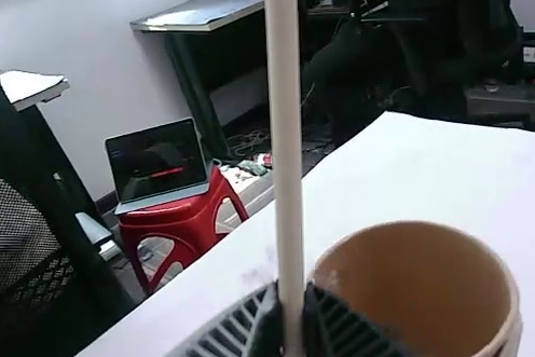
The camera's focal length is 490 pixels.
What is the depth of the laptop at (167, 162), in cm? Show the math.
Real size ≈ 20.9 cm
Endpoints: (113, 176), (202, 154)
Size in the image = sqrt((202 - 113)^2 + (176 - 154)^2) = 92 px
Depth = focal length * real size / size in the image = 490 * 20.9 / 92 = 111.3 cm
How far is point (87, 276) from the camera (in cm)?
68.8
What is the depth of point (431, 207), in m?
0.472
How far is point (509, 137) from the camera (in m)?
0.536
